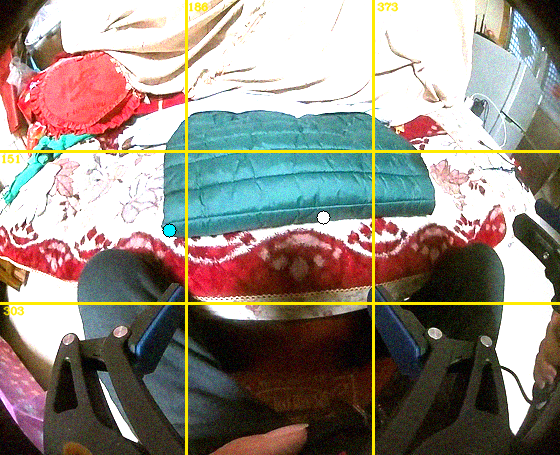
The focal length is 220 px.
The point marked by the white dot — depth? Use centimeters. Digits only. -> 30.4
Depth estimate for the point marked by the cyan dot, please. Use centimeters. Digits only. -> 27.9
